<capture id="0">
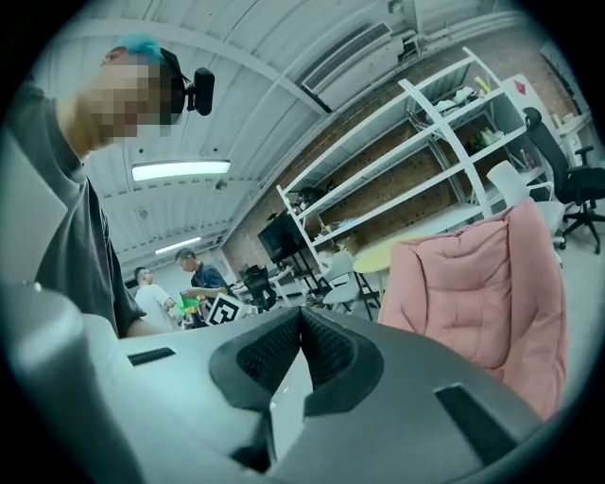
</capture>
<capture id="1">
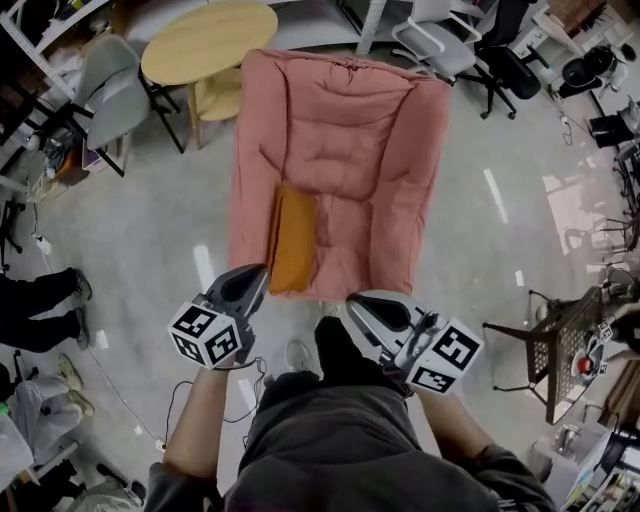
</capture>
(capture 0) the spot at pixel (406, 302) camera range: 0.47 m.
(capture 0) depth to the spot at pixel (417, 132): 1.24 m.
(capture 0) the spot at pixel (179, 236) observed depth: 3.09 m.
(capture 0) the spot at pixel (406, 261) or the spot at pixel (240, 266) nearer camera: The spot at pixel (406, 261).
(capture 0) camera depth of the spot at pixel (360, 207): 1.98 m.
